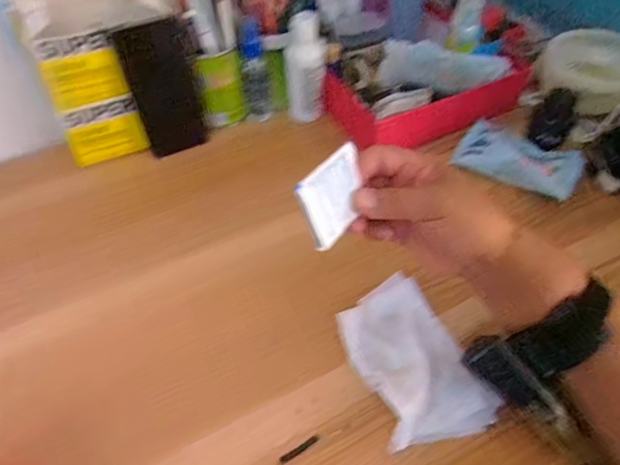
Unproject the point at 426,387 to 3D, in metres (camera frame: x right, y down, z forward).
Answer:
(0.088, 0.117, 0.344)

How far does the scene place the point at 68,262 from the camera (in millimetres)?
561

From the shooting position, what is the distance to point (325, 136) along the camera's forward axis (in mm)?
578

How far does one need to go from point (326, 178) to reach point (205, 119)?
12.52 inches

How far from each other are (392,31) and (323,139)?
0.518ft

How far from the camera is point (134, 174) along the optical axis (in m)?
0.58

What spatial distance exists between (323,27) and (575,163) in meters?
0.34

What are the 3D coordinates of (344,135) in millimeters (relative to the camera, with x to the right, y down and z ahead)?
(43, -121, 568)

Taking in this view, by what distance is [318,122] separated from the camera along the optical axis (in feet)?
1.88

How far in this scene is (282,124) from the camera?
58.8 centimetres

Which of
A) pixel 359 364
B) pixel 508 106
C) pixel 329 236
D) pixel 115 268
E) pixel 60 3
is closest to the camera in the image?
pixel 329 236

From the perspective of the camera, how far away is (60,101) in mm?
463

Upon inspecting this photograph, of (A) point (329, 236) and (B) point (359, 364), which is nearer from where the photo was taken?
(A) point (329, 236)

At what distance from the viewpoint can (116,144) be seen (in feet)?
1.72

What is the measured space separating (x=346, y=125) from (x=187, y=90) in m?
0.19

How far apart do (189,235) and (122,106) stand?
7.24 inches

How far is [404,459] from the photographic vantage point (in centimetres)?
34.5

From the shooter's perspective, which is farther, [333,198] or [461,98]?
[461,98]

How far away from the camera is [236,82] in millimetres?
539

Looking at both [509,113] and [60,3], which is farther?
[509,113]

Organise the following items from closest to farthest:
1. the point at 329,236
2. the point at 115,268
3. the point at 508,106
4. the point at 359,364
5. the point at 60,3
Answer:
the point at 329,236
the point at 359,364
the point at 60,3
the point at 508,106
the point at 115,268

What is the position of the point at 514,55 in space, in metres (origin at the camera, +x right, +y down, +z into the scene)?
(0.273, -0.236, 0.607)

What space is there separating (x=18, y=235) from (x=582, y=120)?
0.67m
